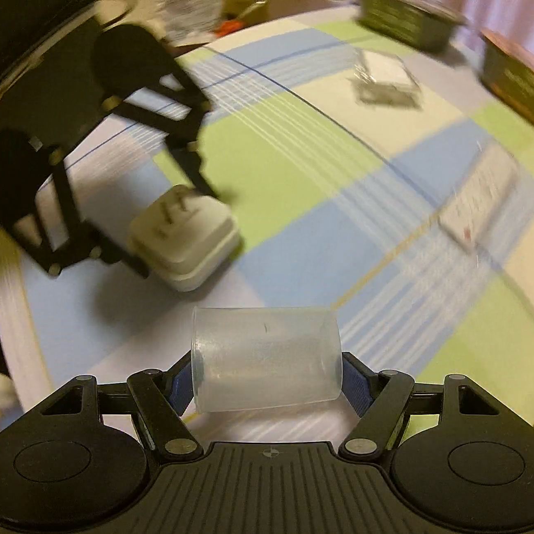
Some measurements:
How far back from the lens is the cup at (267, 360)?
(1) 16.7 centimeters
(2) 5.7 centimeters
(3) 11.7 centimeters
(4) 8.2 centimeters
Answer:
(3) 11.7 centimeters
Would you say the cup at (267, 360) is wider than 2 centimeters?
(1) No
(2) Yes
Answer:
(2) Yes
From the image, estimate how long the cup at (267, 360) really is.
(1) 3.1 centimeters
(2) 6.0 centimeters
(3) 11.4 centimeters
(4) 1.6 centimeters
Answer:
(2) 6.0 centimeters
